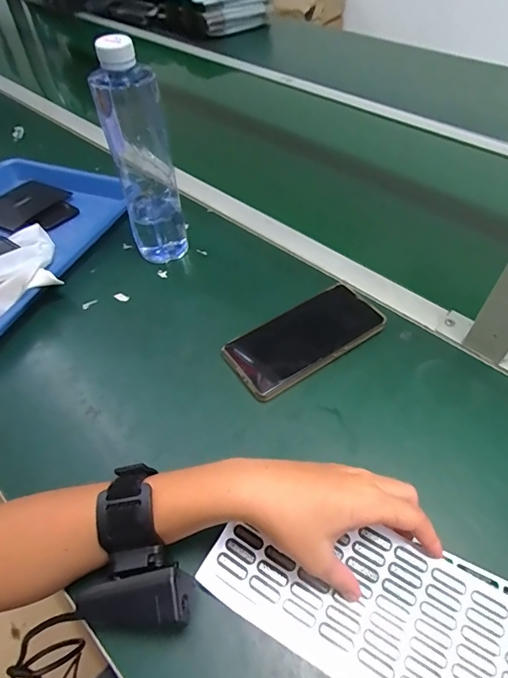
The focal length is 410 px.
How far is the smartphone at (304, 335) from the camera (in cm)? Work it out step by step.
Edges: (238, 377), (365, 301)
Physical size across the line of sight ≈ 15.3 cm
Size in the image = sqrt((365 - 238)^2 + (377 - 301)^2) = 148 px
Distance = focal length * physical size / size in the image = 410 * 15.3 / 148 = 42.4 cm
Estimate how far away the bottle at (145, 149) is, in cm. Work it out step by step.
Edges: (109, 34), (173, 260)
Physical size across the line of sight ≈ 25.7 cm
Size in the image = sqrt((173 - 109)^2 + (260 - 34)^2) = 235 px
Distance = focal length * physical size / size in the image = 410 * 25.7 / 235 = 44.8 cm
